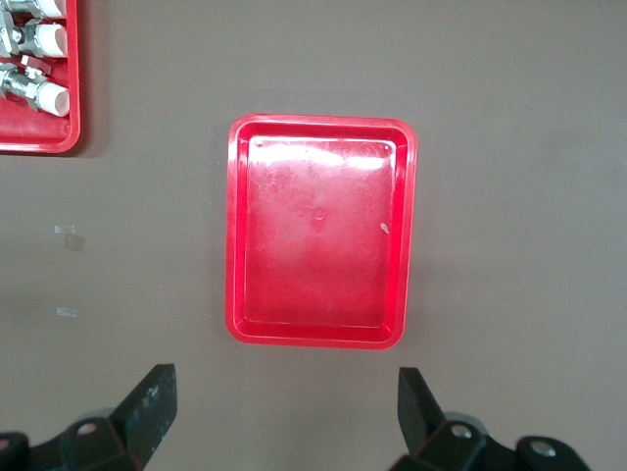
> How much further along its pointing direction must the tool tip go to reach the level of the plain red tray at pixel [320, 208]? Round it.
0.42 meters
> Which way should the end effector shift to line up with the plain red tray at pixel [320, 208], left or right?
right
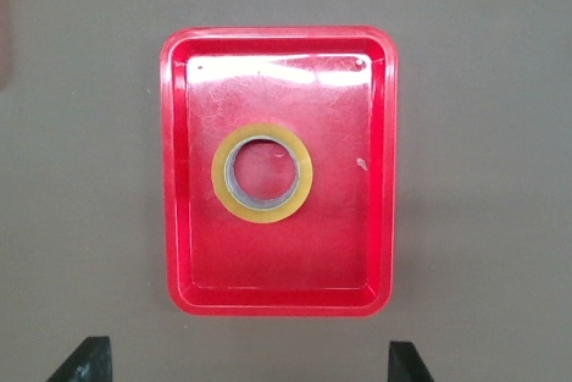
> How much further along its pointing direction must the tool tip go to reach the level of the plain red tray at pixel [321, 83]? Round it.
0.41 meters
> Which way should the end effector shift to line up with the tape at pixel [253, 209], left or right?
left
